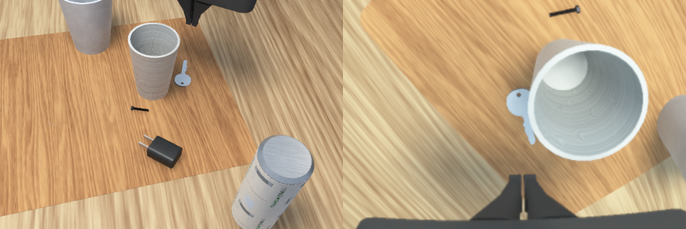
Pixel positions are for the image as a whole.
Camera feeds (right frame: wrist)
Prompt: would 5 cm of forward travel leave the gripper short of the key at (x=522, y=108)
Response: Yes.

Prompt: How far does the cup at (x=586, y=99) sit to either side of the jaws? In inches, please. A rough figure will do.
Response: Right 2 in.

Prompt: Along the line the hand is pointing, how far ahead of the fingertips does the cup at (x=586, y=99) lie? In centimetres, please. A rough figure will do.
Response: 7 cm.

